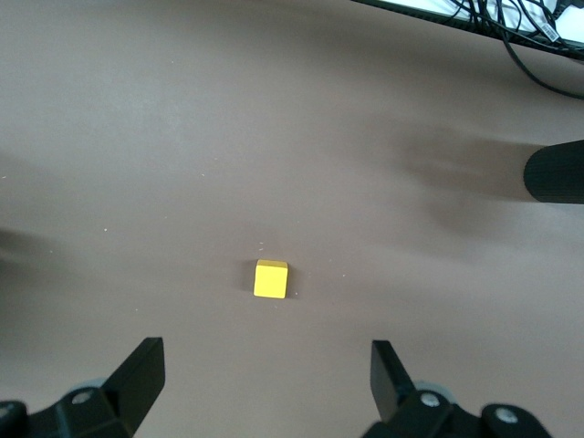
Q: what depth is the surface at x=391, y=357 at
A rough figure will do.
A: 5 in
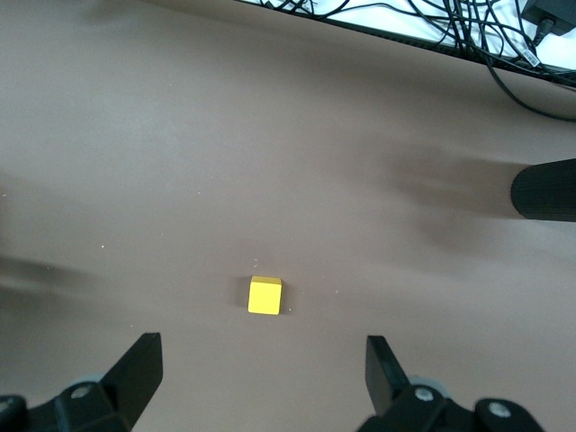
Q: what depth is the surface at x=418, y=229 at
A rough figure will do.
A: 24 in
